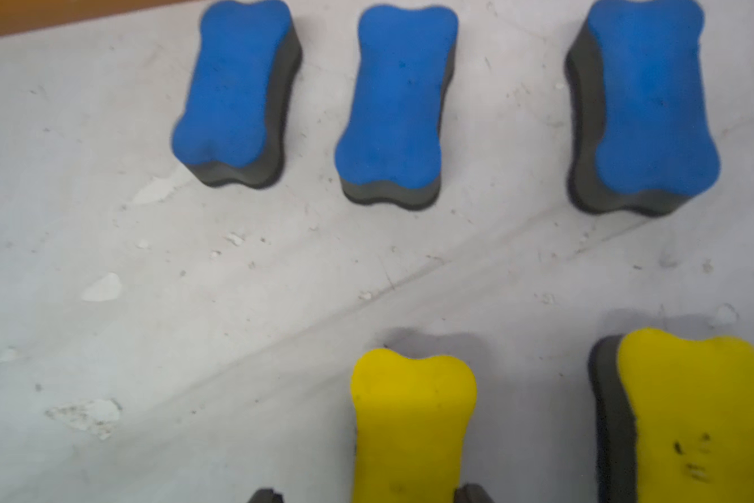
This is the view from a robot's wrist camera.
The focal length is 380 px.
length (the end blue eraser @ column 644, row 143) - 2.7 in
lens-to-end blue eraser @ column 644, row 143 distance - 4.7 in
